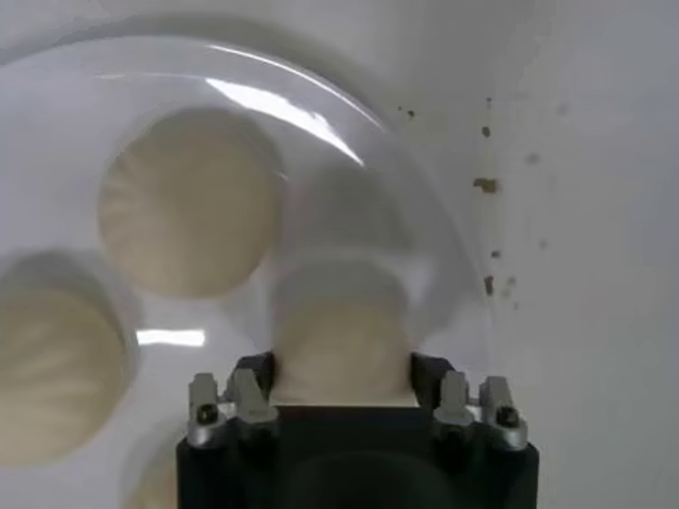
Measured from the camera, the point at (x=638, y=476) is 28 centimeters away.
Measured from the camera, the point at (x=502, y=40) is 25 centimeters away.
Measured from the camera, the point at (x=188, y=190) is 20 centimeters away.
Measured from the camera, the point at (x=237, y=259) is 21 centimeters away.
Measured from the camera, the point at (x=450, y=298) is 24 centimeters away.
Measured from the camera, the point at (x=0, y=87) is 19 centimeters away.
